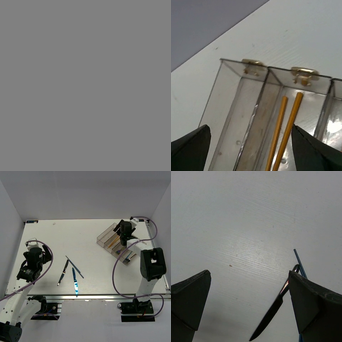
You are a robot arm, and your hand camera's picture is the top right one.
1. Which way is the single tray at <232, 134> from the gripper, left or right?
Left
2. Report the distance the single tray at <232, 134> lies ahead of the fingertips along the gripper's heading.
Around 0.074 metres
